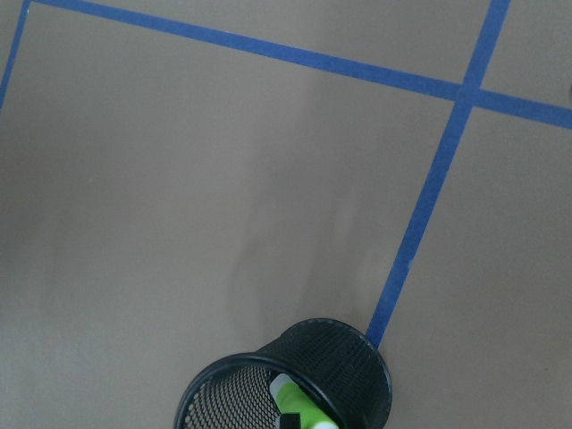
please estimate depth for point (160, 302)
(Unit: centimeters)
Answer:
32 centimeters.
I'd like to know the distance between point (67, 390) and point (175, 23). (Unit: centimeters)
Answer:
32 centimeters.
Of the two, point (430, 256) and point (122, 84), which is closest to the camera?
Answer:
Point (430, 256).
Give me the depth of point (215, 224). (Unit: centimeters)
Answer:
30 centimeters.
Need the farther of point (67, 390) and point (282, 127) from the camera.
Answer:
Point (67, 390).
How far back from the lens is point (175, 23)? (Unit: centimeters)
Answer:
32 centimeters.
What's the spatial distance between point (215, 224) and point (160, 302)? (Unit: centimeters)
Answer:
8 centimeters.
